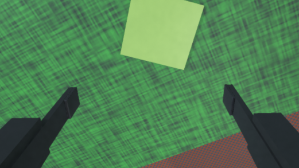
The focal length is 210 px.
Quick one: fingertip distance to the tile at (160,28)?
19.5cm
